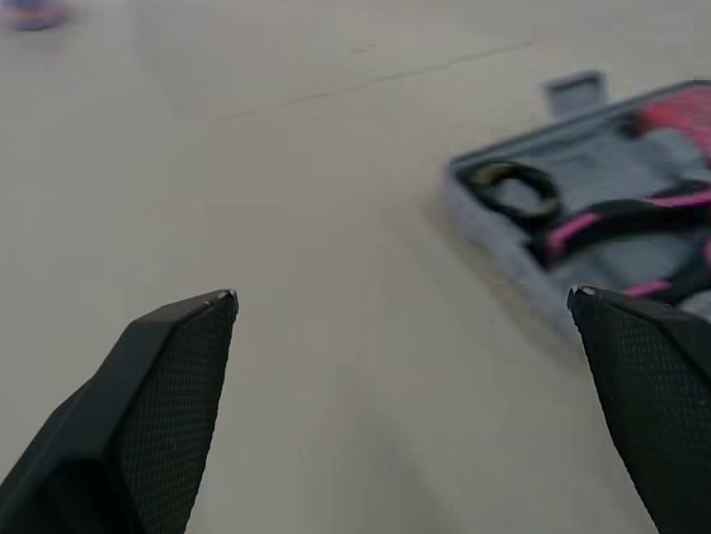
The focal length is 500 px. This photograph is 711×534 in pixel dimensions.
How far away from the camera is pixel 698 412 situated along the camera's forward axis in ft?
0.210

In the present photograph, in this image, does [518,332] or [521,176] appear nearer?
[518,332]

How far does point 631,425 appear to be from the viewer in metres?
0.081

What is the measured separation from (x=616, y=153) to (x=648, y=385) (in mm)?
214

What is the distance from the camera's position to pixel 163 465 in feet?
0.223

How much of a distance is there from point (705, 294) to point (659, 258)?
0.077 ft

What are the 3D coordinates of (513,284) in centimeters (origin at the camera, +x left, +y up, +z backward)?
(-6.6, -0.7, -20.9)

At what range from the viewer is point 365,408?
0.172m

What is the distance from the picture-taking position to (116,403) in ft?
0.200

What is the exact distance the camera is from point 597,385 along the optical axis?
0.307ft

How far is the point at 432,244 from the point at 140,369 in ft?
0.576

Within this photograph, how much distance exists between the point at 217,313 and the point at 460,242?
155 mm

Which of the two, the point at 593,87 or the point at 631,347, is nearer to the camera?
the point at 631,347

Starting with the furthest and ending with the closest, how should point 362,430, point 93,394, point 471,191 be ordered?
point 471,191, point 362,430, point 93,394

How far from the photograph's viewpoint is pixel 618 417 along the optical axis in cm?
8.5

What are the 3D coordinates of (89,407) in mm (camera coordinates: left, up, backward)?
(32, -17, -61)

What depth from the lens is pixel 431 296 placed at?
0.207 metres

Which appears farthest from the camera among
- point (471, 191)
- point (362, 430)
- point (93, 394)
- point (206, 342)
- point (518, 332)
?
point (471, 191)

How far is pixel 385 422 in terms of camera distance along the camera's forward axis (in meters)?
0.169

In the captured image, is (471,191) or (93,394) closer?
(93,394)

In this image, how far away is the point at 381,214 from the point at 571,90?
0.415 ft

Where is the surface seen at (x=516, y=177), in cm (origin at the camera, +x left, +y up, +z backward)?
(-7.9, 4.4, -24.4)

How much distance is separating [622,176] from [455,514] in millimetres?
183
